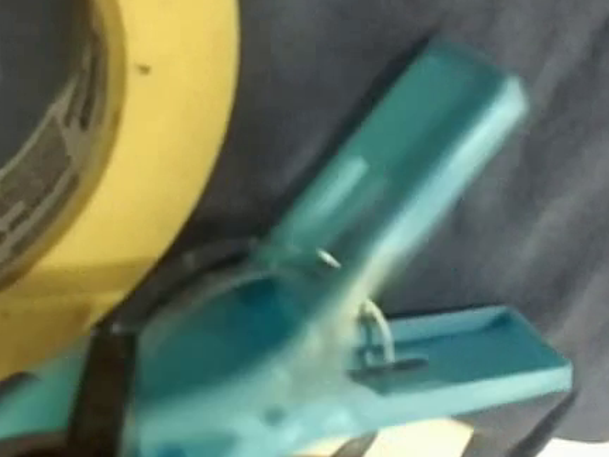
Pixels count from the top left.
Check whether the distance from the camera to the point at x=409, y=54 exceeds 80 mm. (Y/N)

Y

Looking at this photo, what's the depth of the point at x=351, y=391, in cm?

roughly 18.7 cm

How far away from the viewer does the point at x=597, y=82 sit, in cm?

roughly 19.9 cm

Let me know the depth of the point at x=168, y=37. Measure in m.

roughly 0.138 m

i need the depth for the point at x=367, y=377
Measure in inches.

roughly 7.6 in

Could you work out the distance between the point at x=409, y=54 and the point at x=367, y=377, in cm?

roughly 5.9 cm

